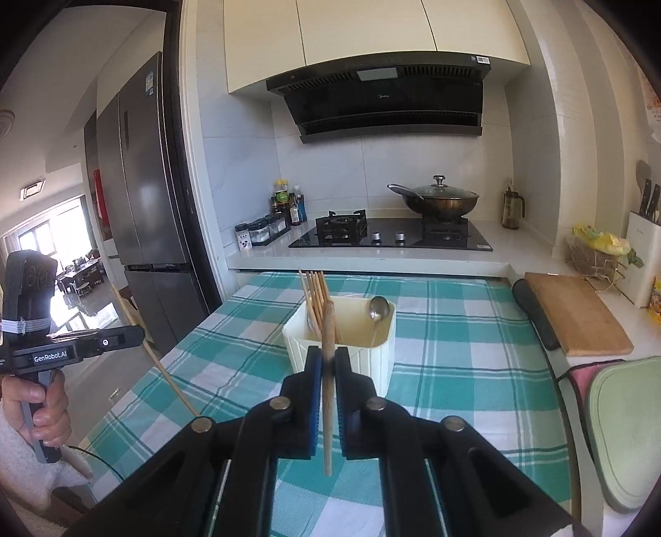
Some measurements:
**Where along the depth axis is pixel (x=483, y=310), counting from the camera? No need to be exact. Write numbers in words.**
fifty-five centimetres

**Where along the depth axis is pixel (x=403, y=126), counting from the camera? No need to be exact. Write numbers in words.**
ninety-five centimetres

**Where along the depth axis is pixel (x=507, y=454), counting from the camera? No need to be exact. Write numbers in words.**
twenty-three centimetres

**Where along the depth axis is pixel (x=366, y=186), counting from the camera? No need to be exact. Write numbers in words.**
one hundred twenty-three centimetres

**Where along the depth axis is pixel (x=300, y=307), counting from the camera? No need to be exact. Write numbers in words.**
forty-four centimetres

**Where along the depth axis is pixel (x=304, y=448), counting from the camera? No need to be exact. Write numbers in words.**
six centimetres

